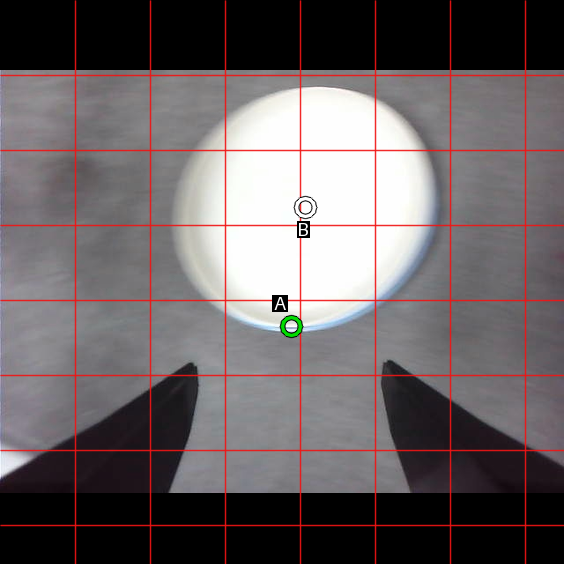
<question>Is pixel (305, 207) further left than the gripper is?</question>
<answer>No.</answer>
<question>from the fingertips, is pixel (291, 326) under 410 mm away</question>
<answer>Yes.</answer>
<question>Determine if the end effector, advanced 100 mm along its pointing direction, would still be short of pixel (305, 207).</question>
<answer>Yes.</answer>
